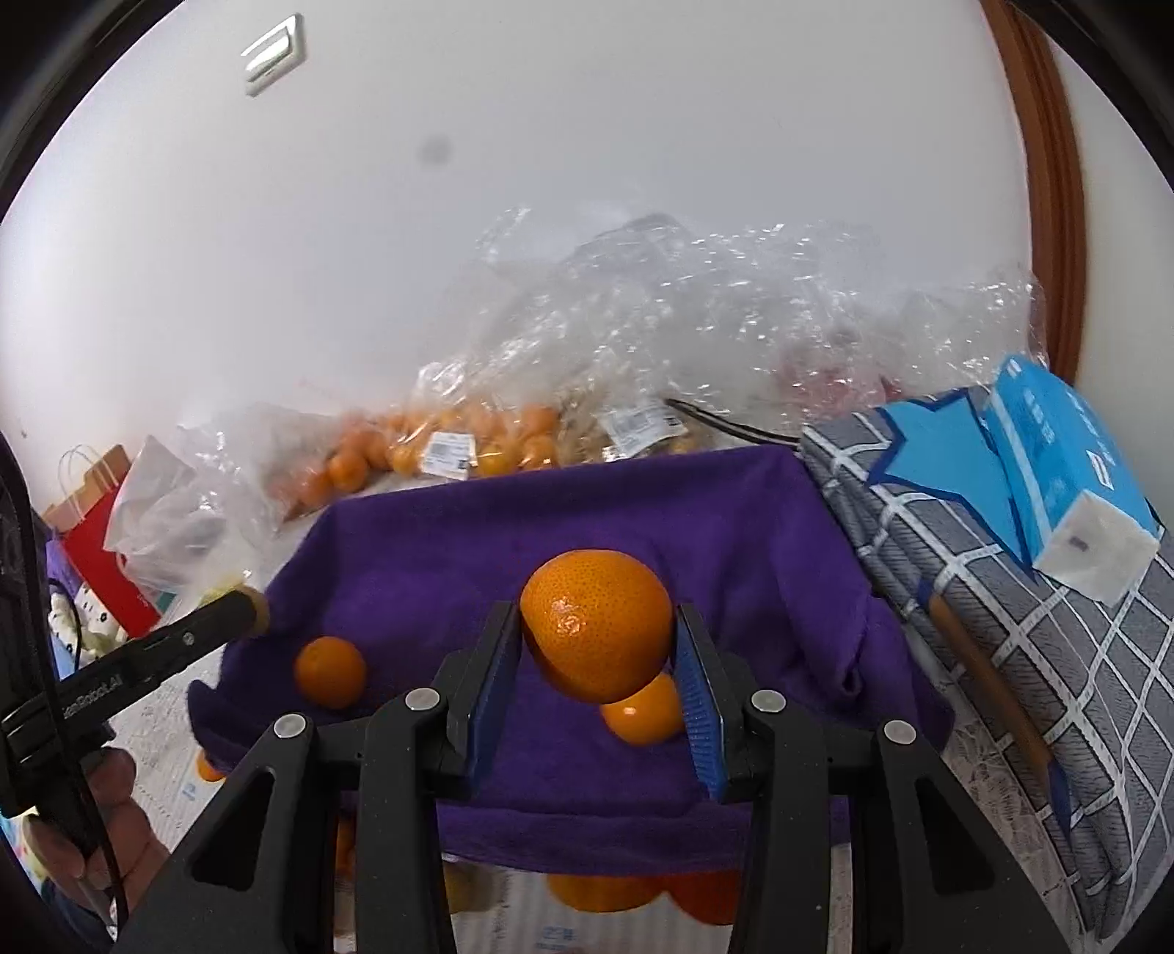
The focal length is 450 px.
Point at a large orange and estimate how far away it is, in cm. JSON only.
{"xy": [596, 633], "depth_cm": 10.3}
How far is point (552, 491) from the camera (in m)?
0.284
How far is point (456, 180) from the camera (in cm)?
32.2
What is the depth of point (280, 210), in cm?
32.7
